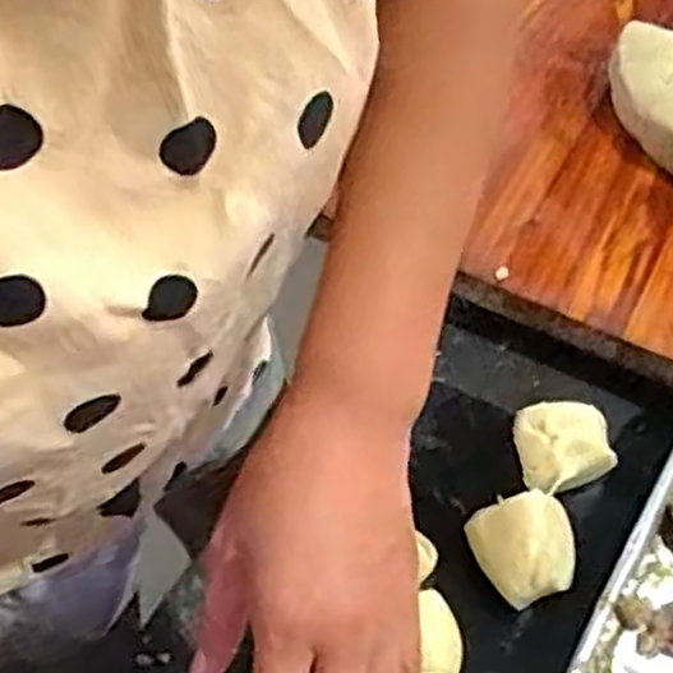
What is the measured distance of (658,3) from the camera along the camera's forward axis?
31.68 inches

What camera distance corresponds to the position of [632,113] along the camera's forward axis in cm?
70.8

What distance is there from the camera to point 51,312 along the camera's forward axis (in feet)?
0.866

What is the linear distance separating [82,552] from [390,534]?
216 millimetres

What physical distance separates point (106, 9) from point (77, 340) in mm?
91

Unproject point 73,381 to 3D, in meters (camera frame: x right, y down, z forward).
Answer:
(-0.079, 0.014, 0.291)

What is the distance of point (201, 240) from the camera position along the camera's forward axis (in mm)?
299

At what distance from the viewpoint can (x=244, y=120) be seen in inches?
11.39

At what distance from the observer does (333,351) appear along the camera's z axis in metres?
0.372

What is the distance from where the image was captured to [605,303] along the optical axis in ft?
2.018

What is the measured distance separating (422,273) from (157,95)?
0.147 meters

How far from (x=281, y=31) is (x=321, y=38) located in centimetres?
1.9

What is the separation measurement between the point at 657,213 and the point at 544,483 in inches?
9.84

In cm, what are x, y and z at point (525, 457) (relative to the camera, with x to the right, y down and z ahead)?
(11.7, 7.5, 55.7)

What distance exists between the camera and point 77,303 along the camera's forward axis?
268 millimetres

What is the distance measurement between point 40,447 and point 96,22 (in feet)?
0.440

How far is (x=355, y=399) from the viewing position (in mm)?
367

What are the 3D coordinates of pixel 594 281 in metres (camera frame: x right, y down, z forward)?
(0.180, -0.037, 0.628)
